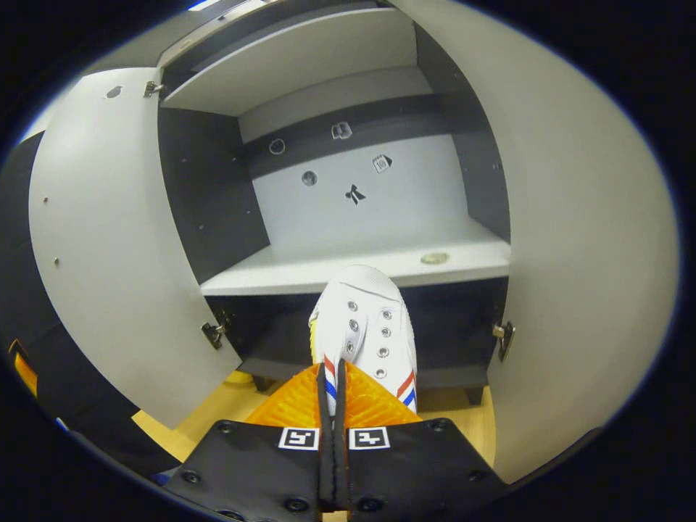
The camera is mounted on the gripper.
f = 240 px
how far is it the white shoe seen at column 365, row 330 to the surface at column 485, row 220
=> The distance is about 30.8 cm.
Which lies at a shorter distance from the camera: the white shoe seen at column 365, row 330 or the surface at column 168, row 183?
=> the white shoe seen at column 365, row 330
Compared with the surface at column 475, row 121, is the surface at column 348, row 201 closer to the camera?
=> no
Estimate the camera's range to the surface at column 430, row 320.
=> Approximately 41.6 cm.
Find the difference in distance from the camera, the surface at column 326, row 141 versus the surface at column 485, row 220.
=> Around 12.6 cm, I think.
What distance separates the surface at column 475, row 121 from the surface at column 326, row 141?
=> Approximately 34.1 cm.
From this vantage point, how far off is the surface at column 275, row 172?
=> The surface at column 275, row 172 sits about 51.4 cm away.
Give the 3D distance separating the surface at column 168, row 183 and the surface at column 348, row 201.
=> ~38.2 cm
